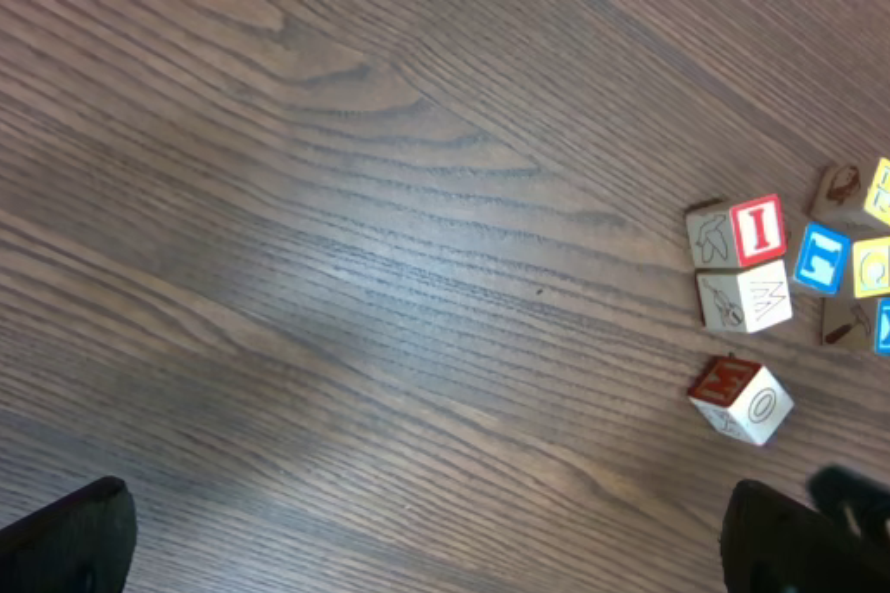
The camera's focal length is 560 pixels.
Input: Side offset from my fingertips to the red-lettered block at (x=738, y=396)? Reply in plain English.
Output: About 6.2in to the right.
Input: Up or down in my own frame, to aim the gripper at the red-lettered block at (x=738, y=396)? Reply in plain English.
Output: The gripper should go down.
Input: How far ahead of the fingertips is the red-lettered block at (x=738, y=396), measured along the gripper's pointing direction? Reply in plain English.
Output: 6.2in along the approach axis.
